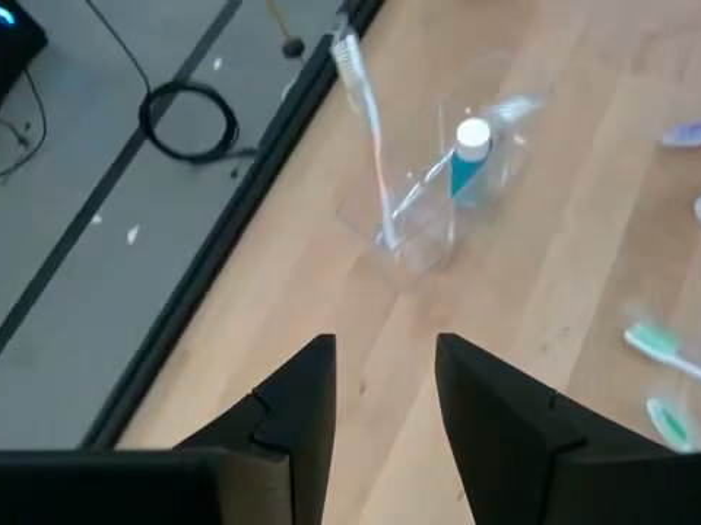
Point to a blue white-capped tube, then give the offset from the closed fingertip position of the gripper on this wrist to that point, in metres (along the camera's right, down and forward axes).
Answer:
(468, 158), offset (0.073, -0.092, 0.219)

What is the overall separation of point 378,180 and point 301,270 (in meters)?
0.108

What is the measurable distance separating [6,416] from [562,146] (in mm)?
1639

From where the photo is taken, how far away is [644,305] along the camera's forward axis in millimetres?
344

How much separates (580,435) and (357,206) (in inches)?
14.54

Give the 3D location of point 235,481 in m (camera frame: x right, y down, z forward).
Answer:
(-0.010, 0.018, 0.039)

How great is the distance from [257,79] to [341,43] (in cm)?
147.9

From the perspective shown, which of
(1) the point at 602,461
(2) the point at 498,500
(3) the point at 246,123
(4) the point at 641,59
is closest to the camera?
(1) the point at 602,461

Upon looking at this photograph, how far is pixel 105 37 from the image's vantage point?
6.309 ft

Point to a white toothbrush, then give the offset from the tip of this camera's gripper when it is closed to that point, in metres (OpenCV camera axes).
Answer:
(352,67), offset (-0.006, -0.146, 0.198)

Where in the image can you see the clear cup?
(424, 235)

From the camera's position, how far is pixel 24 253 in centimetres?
158.3

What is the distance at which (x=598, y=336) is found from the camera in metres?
0.342

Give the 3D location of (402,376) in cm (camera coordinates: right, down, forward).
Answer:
(3.9, 8.7, 36.0)

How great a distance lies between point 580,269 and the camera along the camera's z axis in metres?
0.363

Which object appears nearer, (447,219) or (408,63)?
(447,219)

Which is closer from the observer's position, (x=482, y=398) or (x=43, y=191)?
(x=482, y=398)

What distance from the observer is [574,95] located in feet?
1.382

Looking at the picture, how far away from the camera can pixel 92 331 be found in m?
1.412

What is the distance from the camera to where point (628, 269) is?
35.6cm
